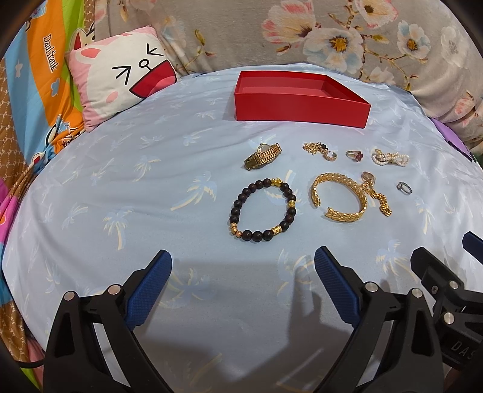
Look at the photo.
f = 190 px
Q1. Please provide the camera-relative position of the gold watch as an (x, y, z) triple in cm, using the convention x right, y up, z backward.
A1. 2.4, 4.4, -20.1

